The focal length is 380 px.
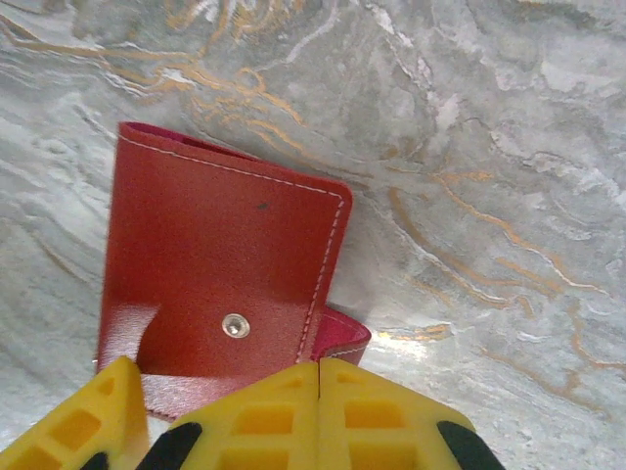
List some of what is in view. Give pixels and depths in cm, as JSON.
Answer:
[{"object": "red card holder", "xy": [215, 264], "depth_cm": 11.4}]

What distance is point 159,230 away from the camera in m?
0.114

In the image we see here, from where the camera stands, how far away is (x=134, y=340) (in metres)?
0.131

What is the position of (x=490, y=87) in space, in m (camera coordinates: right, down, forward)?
(0.050, -0.042, 0.107)

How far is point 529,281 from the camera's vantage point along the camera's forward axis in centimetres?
11.8

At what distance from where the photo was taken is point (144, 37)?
120 mm

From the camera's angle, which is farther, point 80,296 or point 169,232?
point 80,296

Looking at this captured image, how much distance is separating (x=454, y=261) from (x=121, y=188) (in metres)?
0.105

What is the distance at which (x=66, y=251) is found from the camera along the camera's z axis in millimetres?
146

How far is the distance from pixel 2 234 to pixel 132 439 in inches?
4.07

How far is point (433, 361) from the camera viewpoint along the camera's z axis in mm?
131

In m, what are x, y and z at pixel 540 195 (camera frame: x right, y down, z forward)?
(0.067, -0.012, 0.112)

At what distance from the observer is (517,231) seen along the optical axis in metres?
0.115

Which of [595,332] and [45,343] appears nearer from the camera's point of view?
[595,332]

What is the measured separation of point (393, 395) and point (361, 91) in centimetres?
8.4

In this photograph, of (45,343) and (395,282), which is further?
(45,343)

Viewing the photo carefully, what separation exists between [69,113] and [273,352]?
0.354 ft

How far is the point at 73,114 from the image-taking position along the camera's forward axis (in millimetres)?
131
